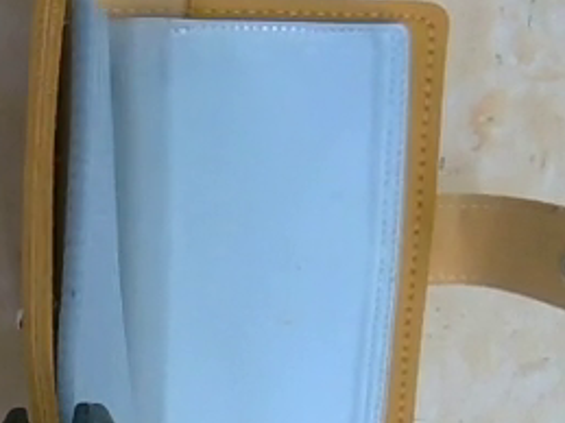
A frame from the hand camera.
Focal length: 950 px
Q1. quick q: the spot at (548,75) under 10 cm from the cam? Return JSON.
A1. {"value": false}

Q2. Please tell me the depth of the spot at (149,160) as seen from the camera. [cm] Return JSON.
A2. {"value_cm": 16.3}

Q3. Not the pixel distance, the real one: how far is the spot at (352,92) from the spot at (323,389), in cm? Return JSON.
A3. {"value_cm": 5.8}

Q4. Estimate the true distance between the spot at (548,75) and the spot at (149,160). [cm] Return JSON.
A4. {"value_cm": 14.8}

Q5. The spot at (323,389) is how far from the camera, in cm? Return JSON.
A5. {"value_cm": 19.3}

